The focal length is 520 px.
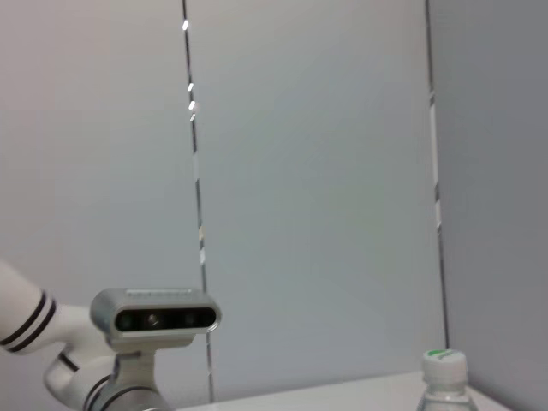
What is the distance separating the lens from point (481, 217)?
774 mm

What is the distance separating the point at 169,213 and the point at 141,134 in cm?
13.0

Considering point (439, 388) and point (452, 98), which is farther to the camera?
point (452, 98)

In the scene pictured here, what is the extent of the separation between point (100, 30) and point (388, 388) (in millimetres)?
707

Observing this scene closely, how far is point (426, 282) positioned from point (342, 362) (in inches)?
7.77

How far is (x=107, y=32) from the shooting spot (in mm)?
790

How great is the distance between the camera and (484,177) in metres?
0.76

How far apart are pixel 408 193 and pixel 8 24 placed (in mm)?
672

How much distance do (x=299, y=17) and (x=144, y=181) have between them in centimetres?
36.1

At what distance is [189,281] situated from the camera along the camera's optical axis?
2.712ft

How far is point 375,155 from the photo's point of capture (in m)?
0.87

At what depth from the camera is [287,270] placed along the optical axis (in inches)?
33.58

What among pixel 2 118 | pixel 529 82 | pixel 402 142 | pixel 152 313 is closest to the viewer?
pixel 152 313

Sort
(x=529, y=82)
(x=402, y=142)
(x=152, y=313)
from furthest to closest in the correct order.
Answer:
1. (x=402, y=142)
2. (x=529, y=82)
3. (x=152, y=313)

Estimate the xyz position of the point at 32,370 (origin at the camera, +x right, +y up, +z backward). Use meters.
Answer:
(-0.370, -0.245, -0.784)

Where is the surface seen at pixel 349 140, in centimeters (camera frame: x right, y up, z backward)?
(11.6, 10.9, -86.1)

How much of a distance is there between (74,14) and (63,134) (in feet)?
0.58

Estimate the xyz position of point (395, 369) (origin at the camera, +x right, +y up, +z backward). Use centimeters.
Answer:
(19.7, -27.8, -89.1)

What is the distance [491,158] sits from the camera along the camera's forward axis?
737 millimetres

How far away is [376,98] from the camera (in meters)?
0.87

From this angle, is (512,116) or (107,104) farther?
(107,104)

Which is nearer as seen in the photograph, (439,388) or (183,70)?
(439,388)

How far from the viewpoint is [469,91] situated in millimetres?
775
